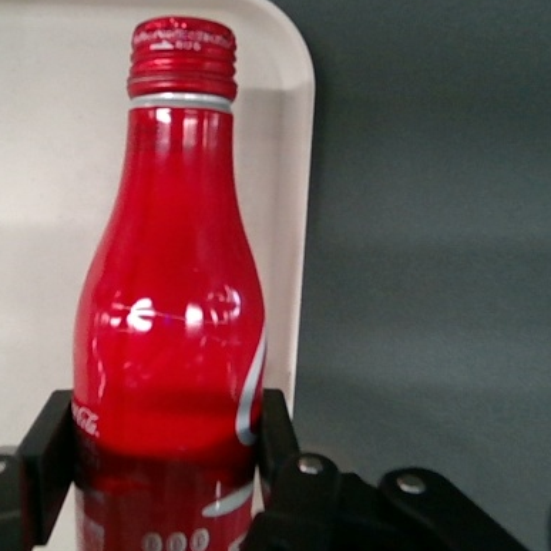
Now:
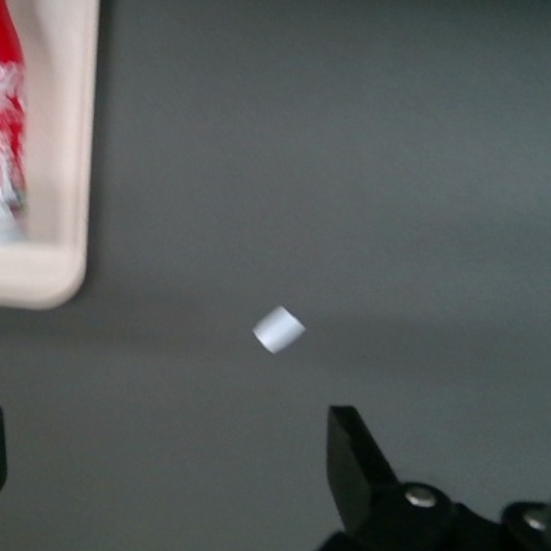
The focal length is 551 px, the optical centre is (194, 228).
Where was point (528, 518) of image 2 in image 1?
on the gripper
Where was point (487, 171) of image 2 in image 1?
out of view
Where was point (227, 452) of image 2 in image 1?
out of view
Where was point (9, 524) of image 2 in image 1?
out of view
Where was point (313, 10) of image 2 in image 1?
out of view
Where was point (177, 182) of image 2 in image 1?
hidden
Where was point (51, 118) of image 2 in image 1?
hidden
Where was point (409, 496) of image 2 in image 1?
on the gripper
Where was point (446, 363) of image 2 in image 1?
out of view
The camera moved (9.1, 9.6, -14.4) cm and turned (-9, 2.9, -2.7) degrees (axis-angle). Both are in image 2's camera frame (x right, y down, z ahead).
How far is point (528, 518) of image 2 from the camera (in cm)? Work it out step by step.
Same point in image 1: it moves with the camera, so can't triangulate
Depth ~ 9.0 cm
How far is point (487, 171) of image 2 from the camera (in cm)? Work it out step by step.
Same point in image 1: out of view, so can't triangulate
Depth ~ 36.6 cm
